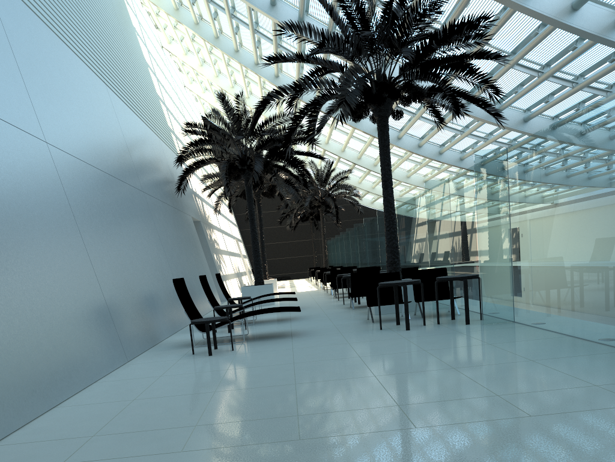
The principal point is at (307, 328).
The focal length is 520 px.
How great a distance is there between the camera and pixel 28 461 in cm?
372

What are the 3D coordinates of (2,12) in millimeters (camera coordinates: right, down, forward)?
(-4231, -4375, 7254)

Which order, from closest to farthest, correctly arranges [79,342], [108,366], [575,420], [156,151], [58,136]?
1. [575,420]
2. [79,342]
3. [108,366]
4. [58,136]
5. [156,151]

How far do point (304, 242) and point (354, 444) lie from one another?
38.6 metres

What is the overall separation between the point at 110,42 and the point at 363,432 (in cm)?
1466

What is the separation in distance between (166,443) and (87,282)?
4164mm

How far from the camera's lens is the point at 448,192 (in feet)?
35.2

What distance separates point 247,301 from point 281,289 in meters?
13.0

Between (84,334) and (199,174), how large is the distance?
20827mm

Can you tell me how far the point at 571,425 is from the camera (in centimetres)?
343

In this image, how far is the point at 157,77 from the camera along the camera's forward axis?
70.8ft

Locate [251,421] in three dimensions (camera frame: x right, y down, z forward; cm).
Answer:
(-45, 74, 419)

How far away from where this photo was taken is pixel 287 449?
3472mm

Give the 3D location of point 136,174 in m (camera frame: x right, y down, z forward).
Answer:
(-3.98, -3.57, 12.18)

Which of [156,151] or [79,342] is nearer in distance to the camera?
[79,342]

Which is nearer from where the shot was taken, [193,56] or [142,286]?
[142,286]

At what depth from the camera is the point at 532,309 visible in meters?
7.55

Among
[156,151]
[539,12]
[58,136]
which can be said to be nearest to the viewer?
[58,136]

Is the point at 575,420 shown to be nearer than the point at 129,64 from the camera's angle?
Yes

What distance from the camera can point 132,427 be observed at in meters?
4.33

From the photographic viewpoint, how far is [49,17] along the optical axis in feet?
30.9

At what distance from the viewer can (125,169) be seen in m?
11.3

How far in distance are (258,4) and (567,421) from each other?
16.4 m
